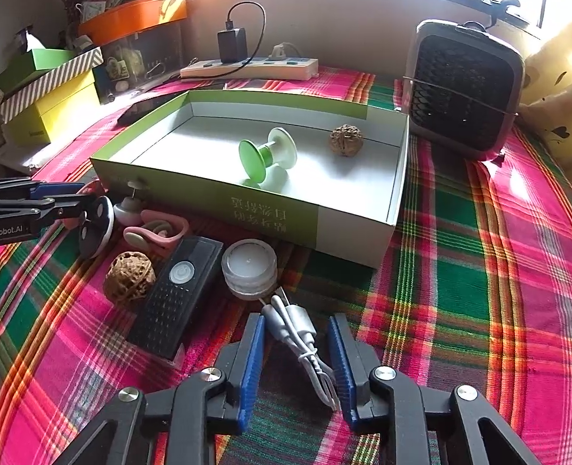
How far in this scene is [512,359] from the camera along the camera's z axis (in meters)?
0.100

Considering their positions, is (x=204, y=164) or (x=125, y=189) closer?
(x=125, y=189)

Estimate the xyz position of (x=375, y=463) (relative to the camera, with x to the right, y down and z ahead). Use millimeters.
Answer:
(37, 95, 79)

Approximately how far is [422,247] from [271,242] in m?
0.094

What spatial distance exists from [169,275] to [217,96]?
0.225 metres

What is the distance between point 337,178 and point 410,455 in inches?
7.20

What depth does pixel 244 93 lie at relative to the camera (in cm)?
25.7

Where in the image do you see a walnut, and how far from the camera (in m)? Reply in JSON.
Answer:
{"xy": [129, 278], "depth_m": 0.122}

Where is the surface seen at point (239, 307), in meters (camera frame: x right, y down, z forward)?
(-0.024, 0.038, 0.135)

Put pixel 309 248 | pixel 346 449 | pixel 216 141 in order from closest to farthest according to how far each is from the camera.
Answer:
pixel 346 449
pixel 309 248
pixel 216 141

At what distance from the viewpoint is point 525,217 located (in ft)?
0.576

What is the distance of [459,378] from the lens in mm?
100

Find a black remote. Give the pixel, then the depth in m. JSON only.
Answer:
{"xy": [177, 292], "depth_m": 0.117}

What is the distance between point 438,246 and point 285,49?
1.484 ft

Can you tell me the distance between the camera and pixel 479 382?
0.317ft

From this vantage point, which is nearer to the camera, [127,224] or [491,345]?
[491,345]

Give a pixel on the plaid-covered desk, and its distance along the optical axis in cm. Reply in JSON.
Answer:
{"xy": [497, 266], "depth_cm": 14.2}

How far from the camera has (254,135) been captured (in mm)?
251

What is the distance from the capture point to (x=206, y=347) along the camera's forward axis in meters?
0.120

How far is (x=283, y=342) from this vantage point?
111 millimetres

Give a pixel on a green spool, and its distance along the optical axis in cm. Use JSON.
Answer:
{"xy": [267, 156], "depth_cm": 18.1}

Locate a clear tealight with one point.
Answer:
[250,268]

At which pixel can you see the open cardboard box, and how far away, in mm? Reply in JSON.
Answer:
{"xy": [341, 225], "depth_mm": 133}
